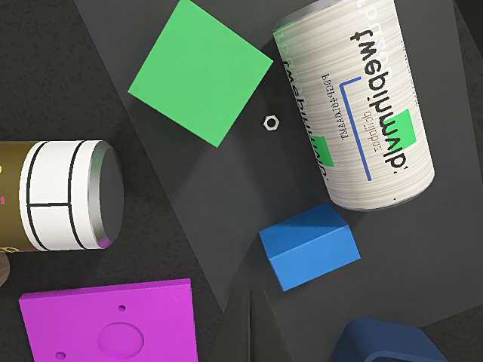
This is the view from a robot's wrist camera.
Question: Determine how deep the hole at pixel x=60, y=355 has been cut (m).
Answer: 0.005 meters

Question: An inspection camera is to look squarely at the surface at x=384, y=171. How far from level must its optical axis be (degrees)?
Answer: 76 deg

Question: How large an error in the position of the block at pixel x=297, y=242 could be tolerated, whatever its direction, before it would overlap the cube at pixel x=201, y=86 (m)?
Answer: 0.084 meters

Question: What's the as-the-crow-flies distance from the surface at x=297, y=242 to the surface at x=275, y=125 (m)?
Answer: 0.081 meters

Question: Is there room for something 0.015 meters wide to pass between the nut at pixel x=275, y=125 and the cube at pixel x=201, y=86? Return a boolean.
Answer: True

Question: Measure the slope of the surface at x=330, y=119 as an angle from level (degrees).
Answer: 46 deg

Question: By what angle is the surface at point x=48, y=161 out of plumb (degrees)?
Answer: 37 deg

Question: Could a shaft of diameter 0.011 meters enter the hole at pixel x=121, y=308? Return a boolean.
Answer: False

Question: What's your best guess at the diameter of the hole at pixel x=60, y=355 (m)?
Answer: 0.008 meters

